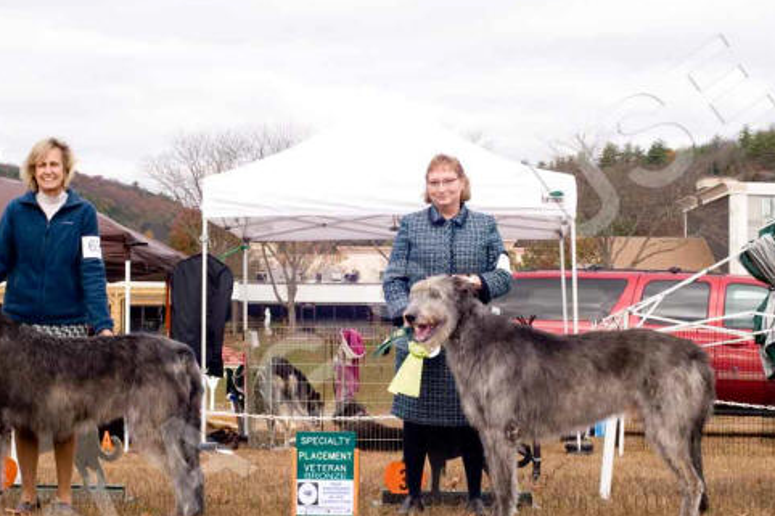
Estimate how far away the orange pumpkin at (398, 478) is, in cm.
751.6
